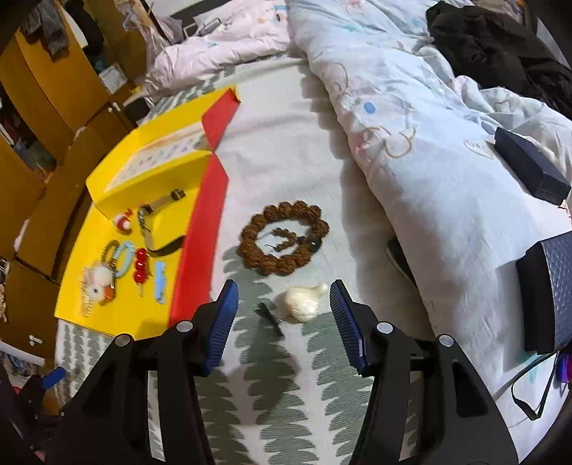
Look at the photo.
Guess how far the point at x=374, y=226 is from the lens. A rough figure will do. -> 23 cm.
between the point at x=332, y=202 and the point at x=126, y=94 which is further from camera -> The point at x=126, y=94 is the farther one.
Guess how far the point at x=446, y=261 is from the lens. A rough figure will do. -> The depth is 12 cm.
